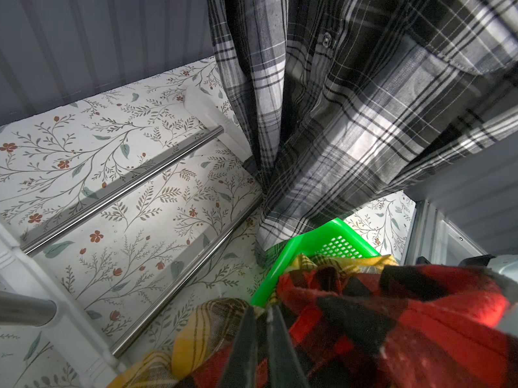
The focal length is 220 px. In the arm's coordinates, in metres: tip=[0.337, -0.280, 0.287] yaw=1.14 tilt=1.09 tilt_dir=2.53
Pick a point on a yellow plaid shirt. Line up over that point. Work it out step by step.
Yellow plaid shirt: pixel (205, 322)
Spot straight below the gripper: (209, 334)
Error right in the picture ≈ -0.005 m
Error up in the picture ≈ 0.010 m
Picture right, in the arm's axes = (cos(yaw), sin(yaw)) = (cos(1.14), sin(1.14)) = (0.418, 0.909)
Picture up, in the arm's axes = (-sin(yaw), cos(yaw)) = (-0.909, 0.418)
Move = error right × picture right + error up × picture up = -0.005 × (0.418, 0.909) + 0.010 × (-0.909, 0.418) = (-0.011, 0.000) m
Goal = tip + move = (0.337, -0.280) + (-0.011, 0.000) = (0.326, -0.280) m
Length of the move = √((-0.011)² + 0.000²) = 0.011 m
Already lined up (within 0.02 m)? 0.011 < 0.02, so yes
